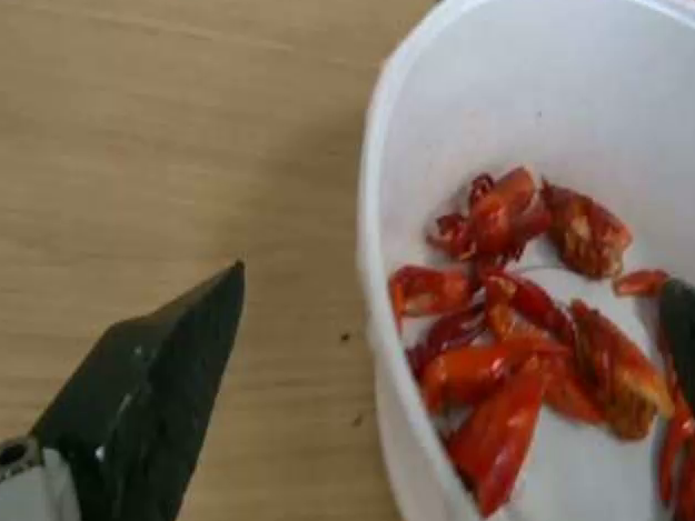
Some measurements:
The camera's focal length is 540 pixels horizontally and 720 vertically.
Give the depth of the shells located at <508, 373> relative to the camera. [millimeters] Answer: The depth of the shells located at <508, 373> is 216 millimeters.
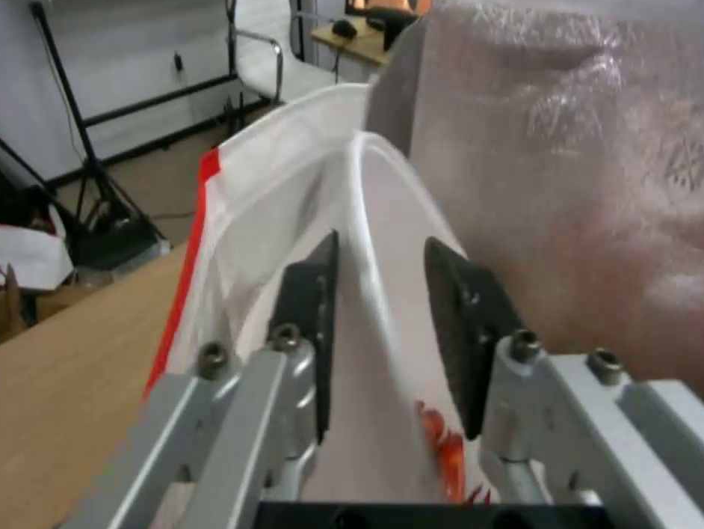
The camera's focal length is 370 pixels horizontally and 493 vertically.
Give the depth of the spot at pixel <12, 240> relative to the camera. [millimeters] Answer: The depth of the spot at pixel <12, 240> is 1344 millimeters.
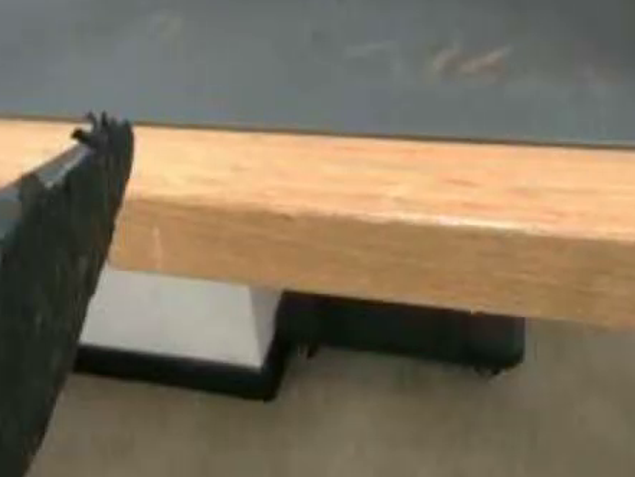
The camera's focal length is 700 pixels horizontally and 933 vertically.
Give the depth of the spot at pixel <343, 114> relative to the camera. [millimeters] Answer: The depth of the spot at pixel <343, 114> is 247 millimeters.
